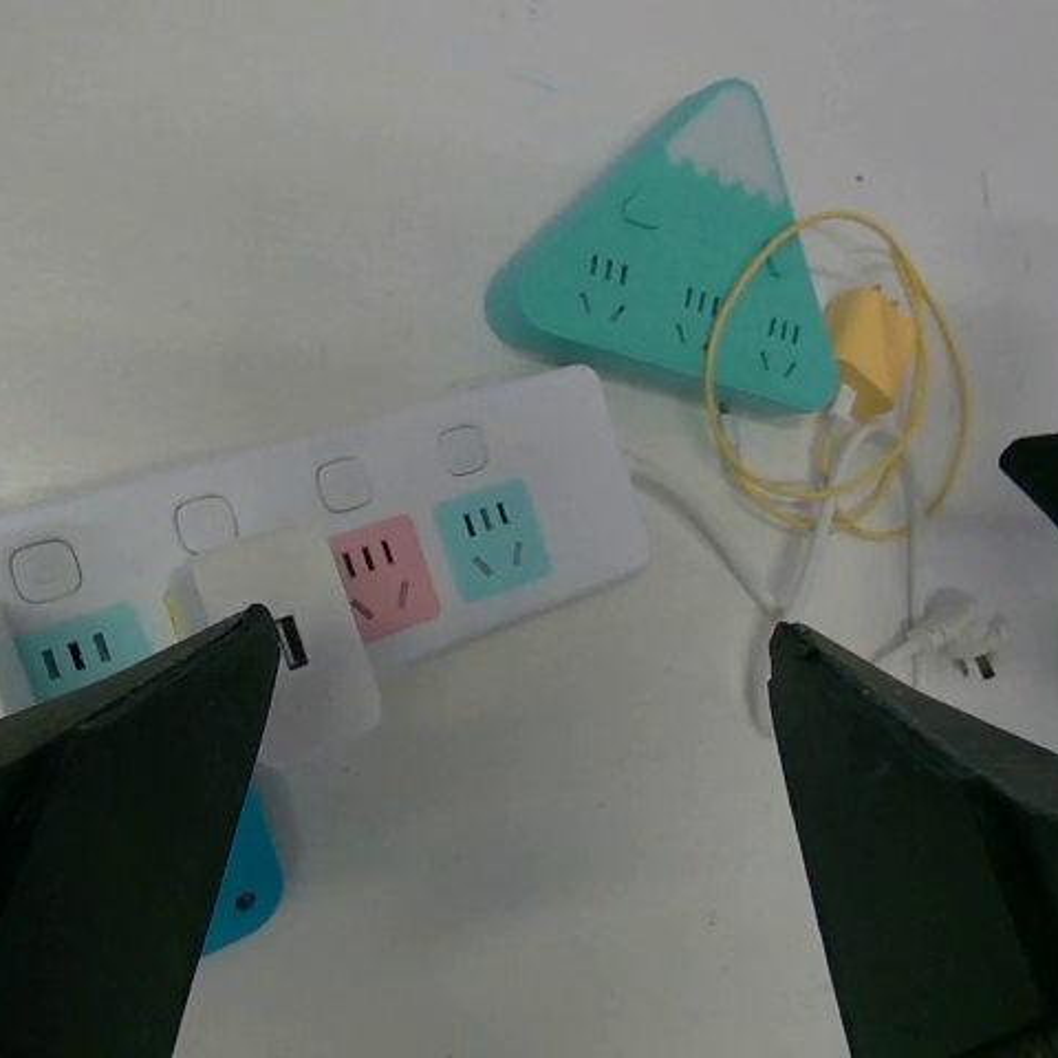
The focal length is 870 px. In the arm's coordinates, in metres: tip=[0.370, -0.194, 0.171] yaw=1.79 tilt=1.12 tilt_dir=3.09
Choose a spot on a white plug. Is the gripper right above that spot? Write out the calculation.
White plug: pixel (340, 717)
Going straight down, the gripper lands at: (367, 648)
Offset right in the image ~ -0.006 m
Offset up in the image ~ -0.018 m
Image right, in the arm's axes = (cos(yaw), sin(yaw)) = (cos(1.79), sin(1.79)) = (-0.217, 0.976)
Image up, in the arm's axes = (-sin(yaw), cos(yaw)) = (-0.976, -0.217)
Move = offset right * image right + offset up * image up = -0.006 * (-0.217, 0.976) + (-0.018) * (-0.976, -0.217) = (0.019, -0.002) m
Target = tip + move = (0.370, -0.194) + (0.019, -0.002) = (0.389, -0.196) m
Length of the move = sqrt(0.019**2 + (-0.002)**2) = 0.019 m
Lined up (within 0.02 m)? 0.019 < 0.02, so yes
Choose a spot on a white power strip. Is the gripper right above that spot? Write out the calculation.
White power strip: pixel (477, 508)
Going straight down, the gripper lands at: (367, 648)
Offset right in the image ~ 0.045 m
Offset up in the image ~ 0.048 m
Image right, in the arm's axes = (cos(yaw), sin(yaw)) = (cos(1.79), sin(1.79)) = (-0.217, 0.976)
Image up, in the arm's axes = (-sin(yaw), cos(yaw)) = (-0.976, -0.217)
Move = offset right * image right + offset up * image up = 0.045 * (-0.217, 0.976) + 0.048 * (-0.976, -0.217) = (-0.057, 0.034) m
Target = tip + move = (0.370, -0.194) + (-0.057, 0.034) = (0.313, -0.160) m
Length of the move = sqrt((-0.057)**2 + 0.034**2) = 0.066 m
Lined up (within 0.02 m)? 0.066 >= 0.02, so no
